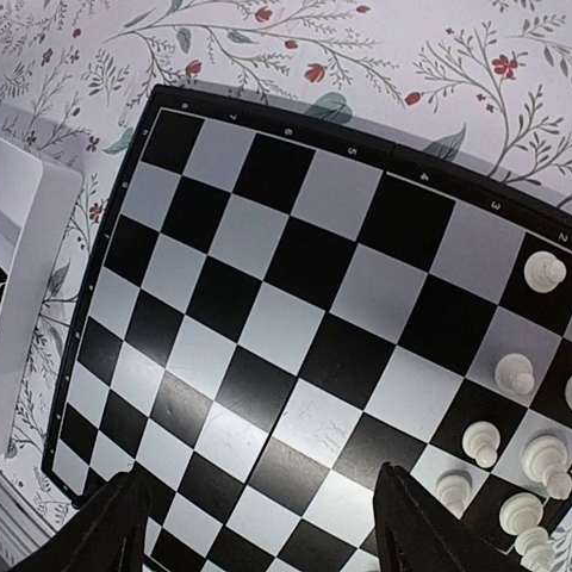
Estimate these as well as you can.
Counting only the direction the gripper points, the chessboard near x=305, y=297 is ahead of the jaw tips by 9 cm.
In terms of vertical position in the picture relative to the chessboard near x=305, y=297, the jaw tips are further down.
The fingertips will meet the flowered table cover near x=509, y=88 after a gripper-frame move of 12 cm to the right, 11 cm up and 11 cm forward.
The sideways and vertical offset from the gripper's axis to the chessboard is 2 cm to the right and 1 cm up.
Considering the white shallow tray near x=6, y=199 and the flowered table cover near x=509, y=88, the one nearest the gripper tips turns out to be the flowered table cover.
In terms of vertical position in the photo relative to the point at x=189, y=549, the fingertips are further up.
